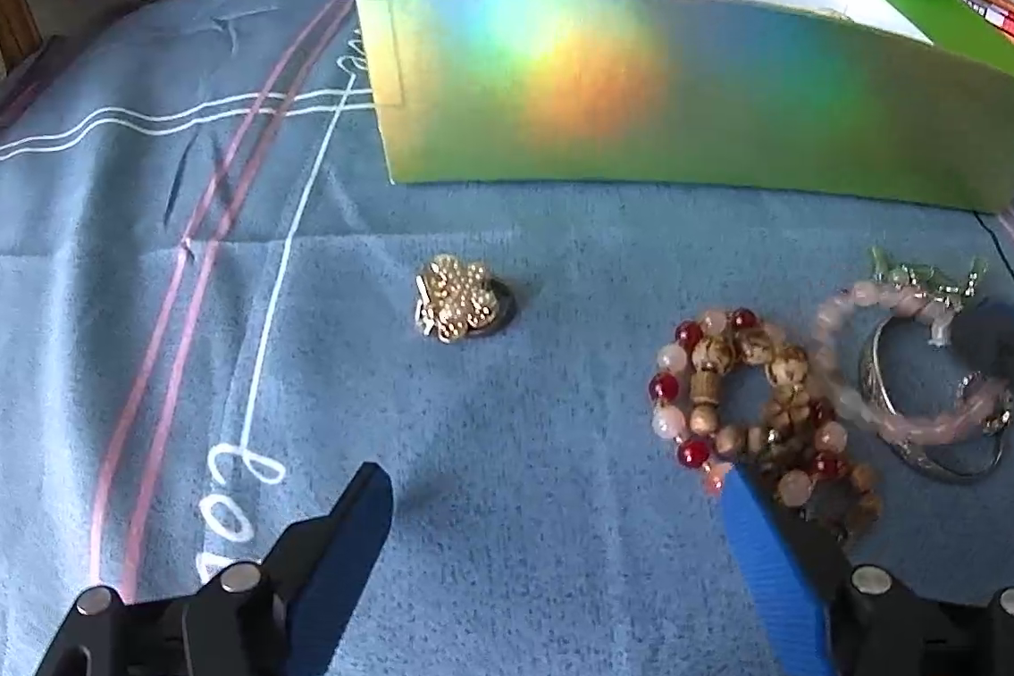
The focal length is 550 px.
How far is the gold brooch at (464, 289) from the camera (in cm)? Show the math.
Physical span ~ 2.1 cm
Opposite edges: (463, 339), (465, 260)
Span in the image = sqrt((465 - 463)**2 + (339 - 260)**2) = 79 px
Depth = focal length * physical span / span in the image = 550 * 2.1 / 79 = 14.6 cm
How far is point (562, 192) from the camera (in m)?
0.185
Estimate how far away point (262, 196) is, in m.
0.183
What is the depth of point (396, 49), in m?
0.139
